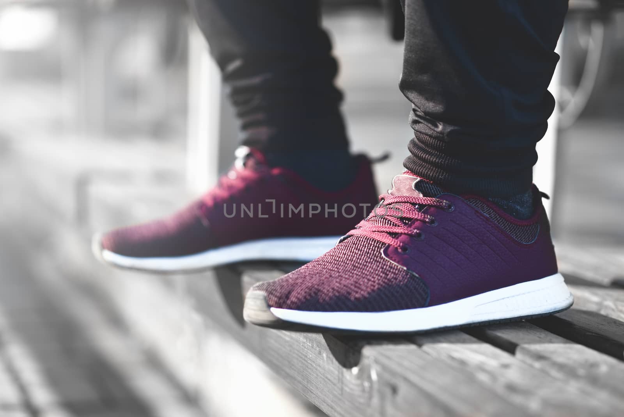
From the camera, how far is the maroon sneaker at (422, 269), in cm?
Approximately 85.3 centimeters
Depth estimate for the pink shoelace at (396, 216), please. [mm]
Approximately 880 millimeters
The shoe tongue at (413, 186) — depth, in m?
Approximately 0.891 meters
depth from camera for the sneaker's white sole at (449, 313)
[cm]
Approximately 85.8 centimeters
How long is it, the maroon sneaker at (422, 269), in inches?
Approximately 10.4 inches
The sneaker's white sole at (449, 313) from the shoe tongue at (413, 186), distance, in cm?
Approximately 11.7 centimeters
